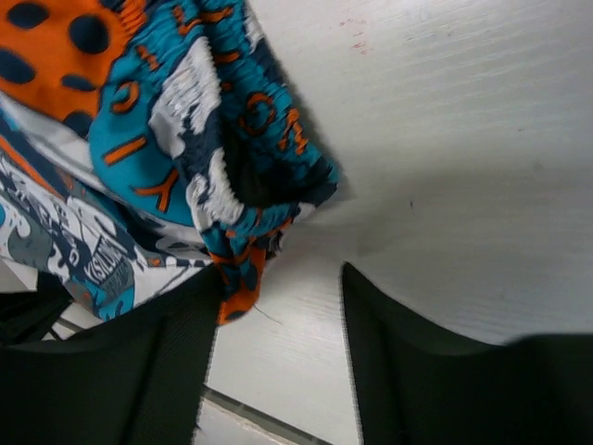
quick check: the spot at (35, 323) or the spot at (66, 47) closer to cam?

spot at (66, 47)

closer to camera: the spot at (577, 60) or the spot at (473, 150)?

spot at (577, 60)

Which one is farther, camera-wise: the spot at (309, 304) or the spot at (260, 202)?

spot at (309, 304)

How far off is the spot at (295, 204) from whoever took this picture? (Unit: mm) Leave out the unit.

115

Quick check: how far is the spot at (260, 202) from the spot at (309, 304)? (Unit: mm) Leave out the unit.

81

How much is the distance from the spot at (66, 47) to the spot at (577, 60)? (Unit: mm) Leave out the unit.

142

